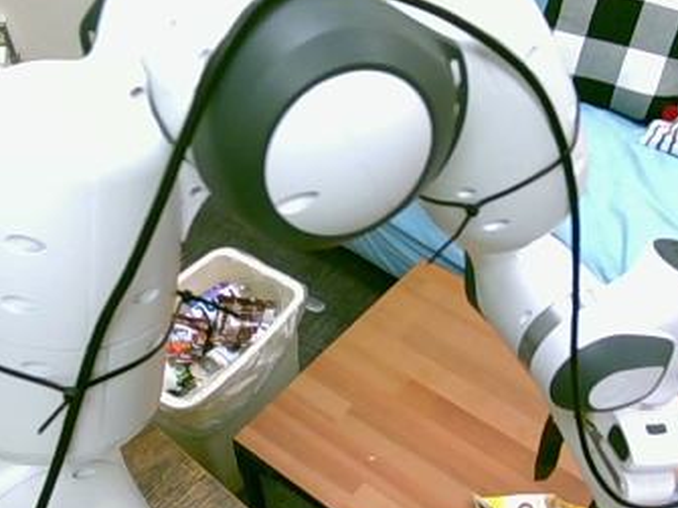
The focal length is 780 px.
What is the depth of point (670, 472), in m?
0.688
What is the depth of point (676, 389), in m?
0.686
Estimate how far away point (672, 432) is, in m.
0.685
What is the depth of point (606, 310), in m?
0.604
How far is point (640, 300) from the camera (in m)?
0.608
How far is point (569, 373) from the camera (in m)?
0.600
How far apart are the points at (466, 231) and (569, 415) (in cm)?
39.9
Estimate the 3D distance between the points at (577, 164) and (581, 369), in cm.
20.5
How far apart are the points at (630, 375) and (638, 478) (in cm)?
12.3
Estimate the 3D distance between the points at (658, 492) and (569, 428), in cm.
12.5
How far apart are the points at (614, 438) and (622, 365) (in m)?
0.123
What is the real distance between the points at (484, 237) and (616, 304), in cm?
19.8
